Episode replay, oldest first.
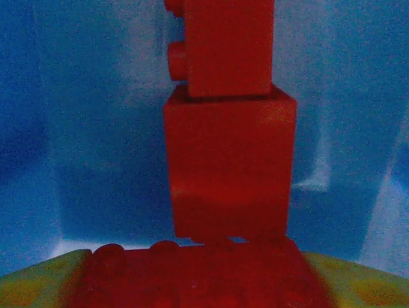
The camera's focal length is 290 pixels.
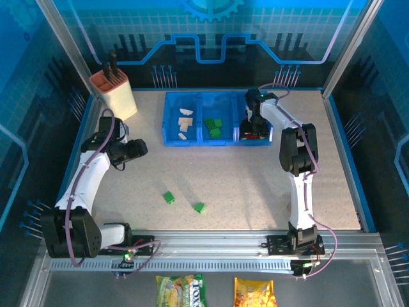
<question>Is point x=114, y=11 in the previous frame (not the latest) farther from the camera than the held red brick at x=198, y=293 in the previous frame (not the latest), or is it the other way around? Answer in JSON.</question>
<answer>{"result": "point x=114, y=11 in the previous frame (not the latest)"}</answer>
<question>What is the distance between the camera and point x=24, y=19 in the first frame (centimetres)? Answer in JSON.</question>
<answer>{"result_cm": 9}</answer>
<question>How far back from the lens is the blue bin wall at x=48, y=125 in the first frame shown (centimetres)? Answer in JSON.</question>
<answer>{"result_cm": 11}</answer>
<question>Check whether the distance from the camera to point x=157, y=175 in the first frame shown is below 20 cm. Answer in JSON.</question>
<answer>{"result": true}</answer>
